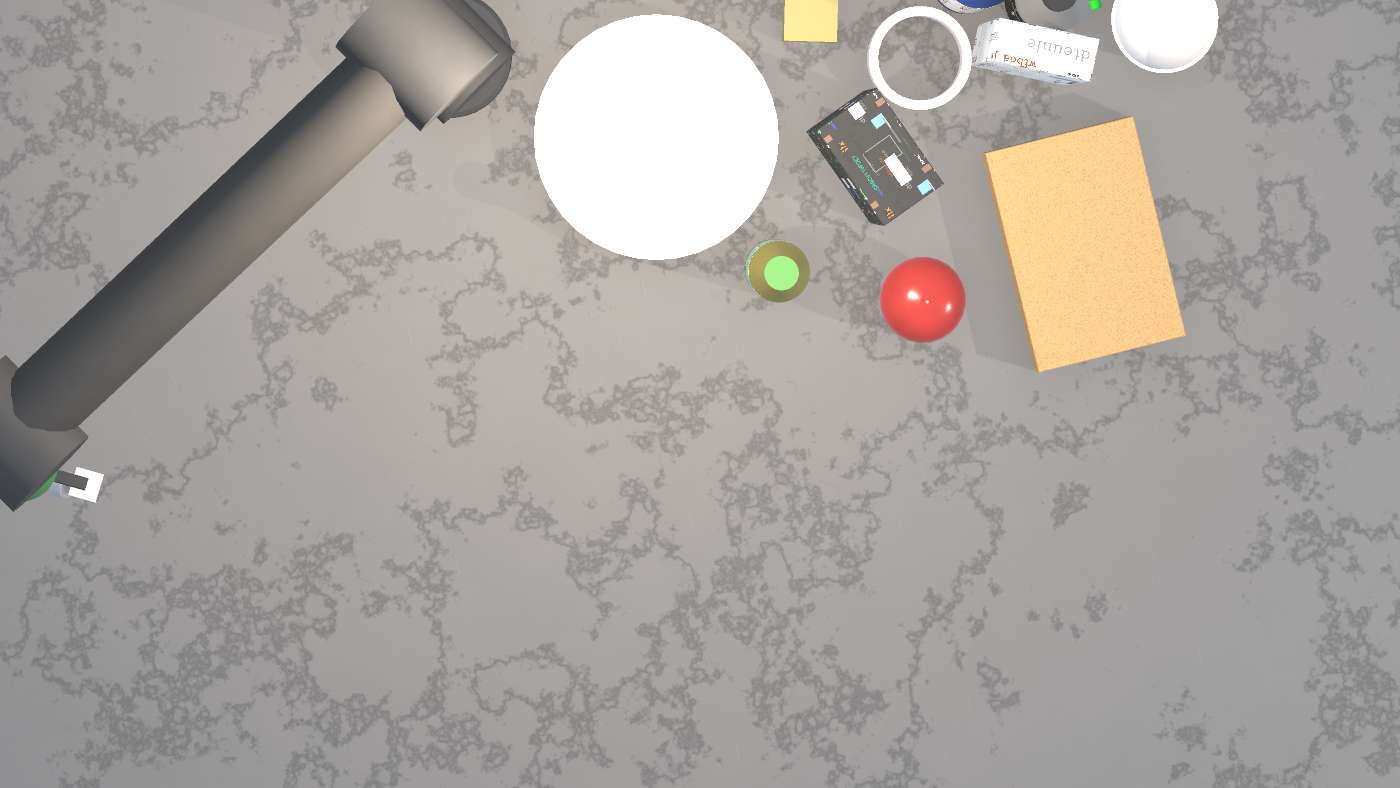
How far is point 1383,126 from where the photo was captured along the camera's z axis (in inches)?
133.02

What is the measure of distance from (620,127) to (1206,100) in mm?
531

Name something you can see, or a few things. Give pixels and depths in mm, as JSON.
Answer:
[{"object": "bottle", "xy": [777, 270], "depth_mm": 3242}]

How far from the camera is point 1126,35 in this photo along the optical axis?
335.7 cm

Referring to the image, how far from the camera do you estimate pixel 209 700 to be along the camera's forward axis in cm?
338.1

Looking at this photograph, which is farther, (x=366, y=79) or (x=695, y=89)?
(x=695, y=89)

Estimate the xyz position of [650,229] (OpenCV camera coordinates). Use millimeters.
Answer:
(-45, -148, 3354)

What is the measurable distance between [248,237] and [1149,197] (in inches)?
34.17

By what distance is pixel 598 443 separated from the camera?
11.077 feet

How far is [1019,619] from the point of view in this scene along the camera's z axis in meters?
3.398

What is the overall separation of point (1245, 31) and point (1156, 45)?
0.082m

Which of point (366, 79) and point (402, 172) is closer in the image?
point (366, 79)

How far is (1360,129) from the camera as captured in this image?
3.378 m

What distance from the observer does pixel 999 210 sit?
334.2cm

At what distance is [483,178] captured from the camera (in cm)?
335.8

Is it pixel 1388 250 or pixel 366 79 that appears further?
pixel 1388 250

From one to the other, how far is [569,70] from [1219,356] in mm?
645

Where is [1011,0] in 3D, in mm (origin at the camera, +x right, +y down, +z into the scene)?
(275, -348, 3292)
